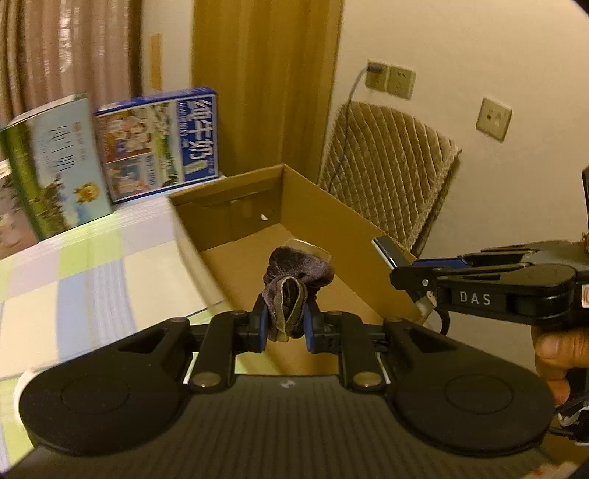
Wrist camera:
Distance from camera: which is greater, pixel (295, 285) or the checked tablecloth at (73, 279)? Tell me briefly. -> The checked tablecloth at (73, 279), by depth.
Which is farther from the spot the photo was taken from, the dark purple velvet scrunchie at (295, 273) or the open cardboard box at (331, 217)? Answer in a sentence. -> The open cardboard box lies farther out.
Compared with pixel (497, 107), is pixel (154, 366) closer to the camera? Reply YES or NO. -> YES
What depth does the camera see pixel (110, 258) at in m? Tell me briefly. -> Estimated at 0.434 meters.
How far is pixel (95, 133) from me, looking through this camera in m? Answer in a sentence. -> Its depth is about 0.431 meters.
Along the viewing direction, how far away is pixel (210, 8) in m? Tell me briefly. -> 0.485 meters.
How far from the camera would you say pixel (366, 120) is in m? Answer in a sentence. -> I'd say 0.761 meters.
